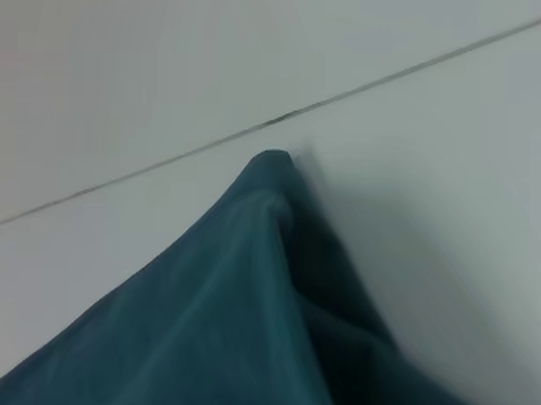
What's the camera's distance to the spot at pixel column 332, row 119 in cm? 38.1 centimetres.
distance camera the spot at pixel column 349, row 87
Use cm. 38.3 centimetres.
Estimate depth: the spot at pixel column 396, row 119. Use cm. 36.2 centimetres.
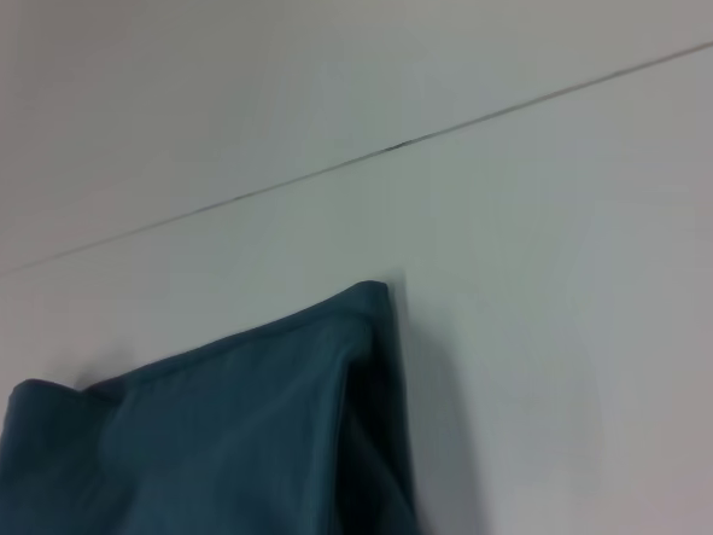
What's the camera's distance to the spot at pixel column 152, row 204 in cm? 49.4 centimetres.
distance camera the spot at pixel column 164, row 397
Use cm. 38.6 centimetres.
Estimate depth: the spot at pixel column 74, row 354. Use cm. 47.6 centimetres.
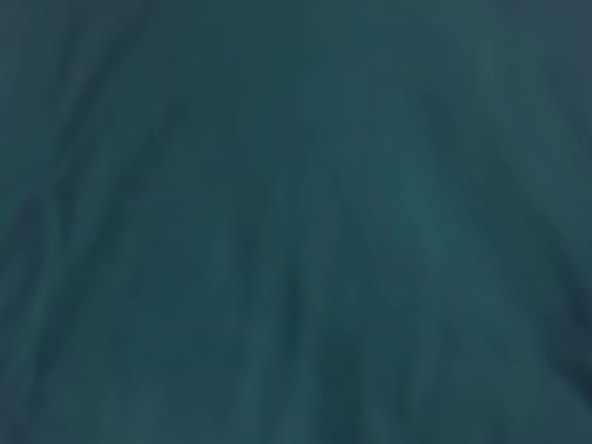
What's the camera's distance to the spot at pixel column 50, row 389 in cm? 33.1 centimetres.
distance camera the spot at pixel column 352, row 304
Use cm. 31.6 centimetres.
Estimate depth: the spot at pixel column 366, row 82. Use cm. 35.9 centimetres.
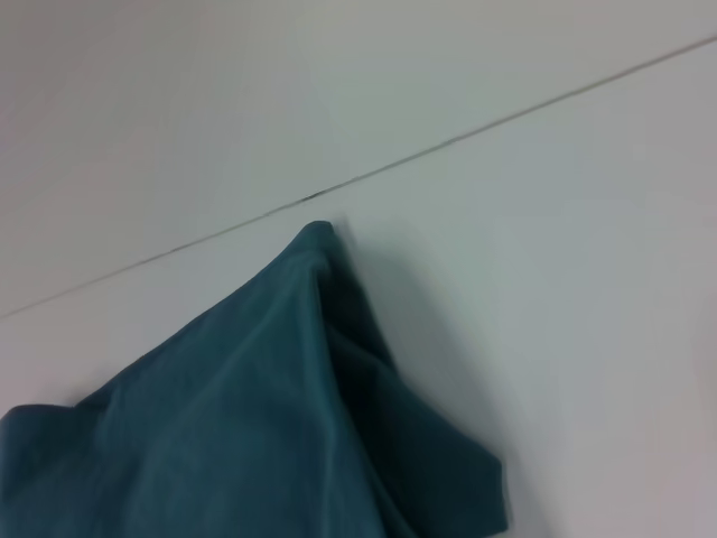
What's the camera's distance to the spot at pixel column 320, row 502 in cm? 27.3 centimetres.
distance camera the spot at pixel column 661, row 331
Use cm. 26.8 centimetres.
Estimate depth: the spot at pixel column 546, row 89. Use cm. 34.2 centimetres.
